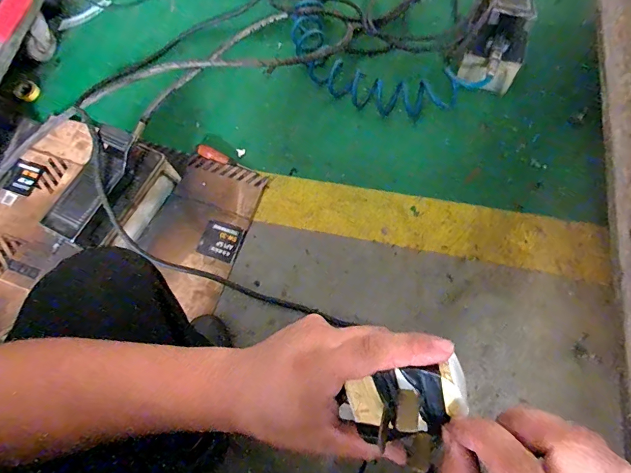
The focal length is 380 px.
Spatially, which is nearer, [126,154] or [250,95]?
[126,154]

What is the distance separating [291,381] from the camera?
239 millimetres

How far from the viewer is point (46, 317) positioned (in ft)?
1.230

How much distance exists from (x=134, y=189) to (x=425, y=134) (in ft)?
2.283

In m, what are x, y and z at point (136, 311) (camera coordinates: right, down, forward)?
(-0.197, 0.083, 0.421)

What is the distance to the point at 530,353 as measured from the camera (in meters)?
0.791

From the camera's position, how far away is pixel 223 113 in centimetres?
101.4

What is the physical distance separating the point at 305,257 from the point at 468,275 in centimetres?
36.9

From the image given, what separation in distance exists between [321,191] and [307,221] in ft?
0.279

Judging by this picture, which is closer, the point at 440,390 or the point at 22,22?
the point at 440,390

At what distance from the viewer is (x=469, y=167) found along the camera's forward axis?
94.6 centimetres

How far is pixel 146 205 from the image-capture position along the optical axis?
0.846 m

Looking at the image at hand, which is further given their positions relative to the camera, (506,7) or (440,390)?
(506,7)

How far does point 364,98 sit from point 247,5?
0.499m

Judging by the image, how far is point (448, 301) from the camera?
0.835m

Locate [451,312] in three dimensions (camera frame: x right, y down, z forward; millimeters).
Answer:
(294, 165, 829)

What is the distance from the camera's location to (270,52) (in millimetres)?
1059

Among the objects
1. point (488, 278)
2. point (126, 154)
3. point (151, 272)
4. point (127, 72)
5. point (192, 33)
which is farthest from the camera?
point (192, 33)

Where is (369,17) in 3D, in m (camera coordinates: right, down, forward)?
(0.145, -0.595, 1.037)

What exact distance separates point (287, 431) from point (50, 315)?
0.279m

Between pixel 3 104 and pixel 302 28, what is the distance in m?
0.742

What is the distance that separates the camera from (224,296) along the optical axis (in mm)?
842

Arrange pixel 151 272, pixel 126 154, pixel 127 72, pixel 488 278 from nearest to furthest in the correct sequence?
1. pixel 151 272
2. pixel 126 154
3. pixel 488 278
4. pixel 127 72
